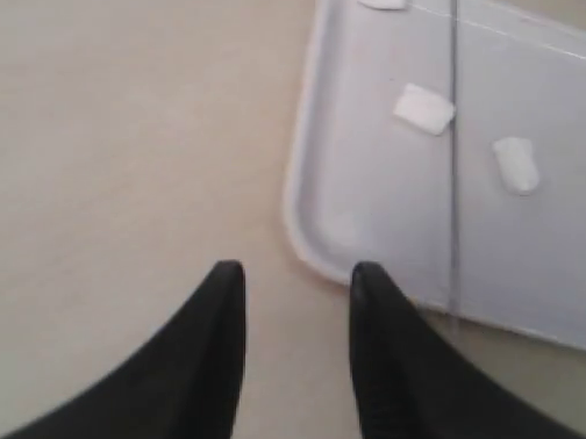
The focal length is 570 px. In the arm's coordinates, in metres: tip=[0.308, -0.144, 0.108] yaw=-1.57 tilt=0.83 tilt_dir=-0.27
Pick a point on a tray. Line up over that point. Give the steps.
Tray: at (566, 267)
Spot straight below the gripper: (210, 354)
Error right in the image ≈ 0.172 m
Error up in the image ≈ 0.046 m
Image right, in the arm's axes = (cos(yaw), sin(yaw)) = (cos(-1.57), sin(-1.57)) = (0.001, -1.000)
Image up, in the arm's axes = (-sin(yaw), cos(yaw)) = (1.000, 0.001)
Move = error right · image right + error up · image up = 0.172 · (0.001, -1.000) + 0.046 · (1.000, 0.001) = (0.046, -0.172) m
New position = tip + move = (0.308, -0.144) + (0.046, -0.172) = (0.354, -0.316) m
Length of the move = √(0.046² + (-0.172)²) = 0.178 m
Lined up before the move (within 0.02 m)? 0.178 ≥ 0.02, so no
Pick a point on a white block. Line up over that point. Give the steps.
White block: at (424, 108)
Spot straight below the gripper: (210, 354)
Error right in the image ≈ 0.105 m
Error up in the image ≈ 0.125 m
Image right, in the arm's axes = (cos(yaw), sin(yaw)) = (cos(-1.57), sin(-1.57)) = (0.001, -1.000)
Image up, in the arm's axes = (-sin(yaw), cos(yaw)) = (1.000, 0.001)
Move = error right · image right + error up · image up = 0.105 · (0.001, -1.000) + 0.125 · (1.000, 0.001) = (0.125, -0.105) m
New position = tip + move = (0.308, -0.144) + (0.125, -0.105) = (0.433, -0.249) m
Length of the move = √(0.125² + (-0.105)²) = 0.163 m
Lined up before the move (within 0.02 m)? 0.163 ≥ 0.02, so no
